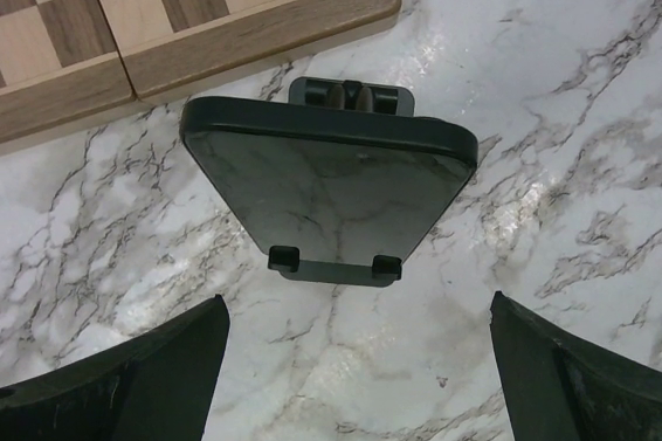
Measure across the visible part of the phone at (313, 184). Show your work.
True size ≈ 6.8 cm
Endpoints: (204, 173), (453, 198)
Apparent size = √((453 - 204)² + (198 - 173)²) = 250 px
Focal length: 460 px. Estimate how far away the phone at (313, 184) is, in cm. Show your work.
Depth = focal length × true size / apparent size = 460 × 6.8 / 250 = 12.5 cm
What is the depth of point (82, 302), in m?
0.272
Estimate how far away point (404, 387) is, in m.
0.290
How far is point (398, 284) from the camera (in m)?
0.279
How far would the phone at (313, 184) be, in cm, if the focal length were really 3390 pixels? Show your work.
Depth = focal length × true size / apparent size = 3390 × 6.8 / 250 = 92.2 cm
